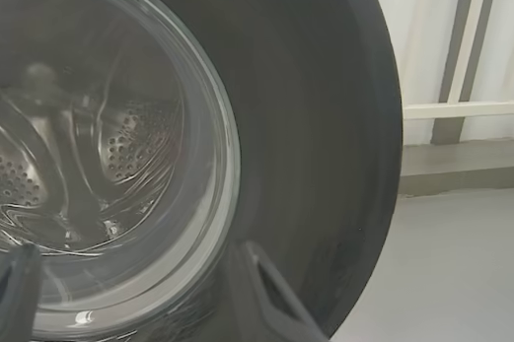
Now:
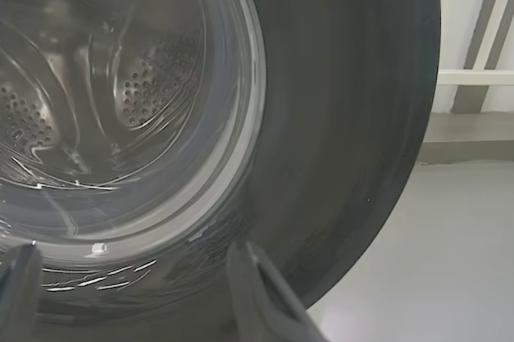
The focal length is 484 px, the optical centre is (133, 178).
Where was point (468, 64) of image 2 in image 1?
[442, 98]
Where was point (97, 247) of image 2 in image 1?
[81, 316]
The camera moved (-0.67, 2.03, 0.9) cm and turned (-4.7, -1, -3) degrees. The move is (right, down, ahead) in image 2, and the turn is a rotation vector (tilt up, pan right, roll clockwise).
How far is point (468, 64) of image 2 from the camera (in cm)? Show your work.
Same point in image 1: (442, 98)
Lens distortion: small
Corrected for the turn = (442, 98) rotated by (4.7, 1, 3) degrees = (464, 72)
Parallax in y = 72 - 64 = 8 px, too small to triangulate
Depth by eye ~ 141.6 cm
